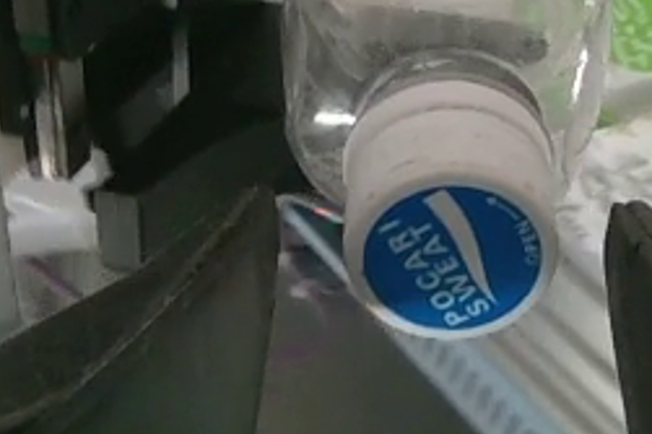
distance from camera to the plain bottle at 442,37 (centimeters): 16.5
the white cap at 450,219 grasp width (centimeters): 2.8
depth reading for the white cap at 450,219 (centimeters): 13.4
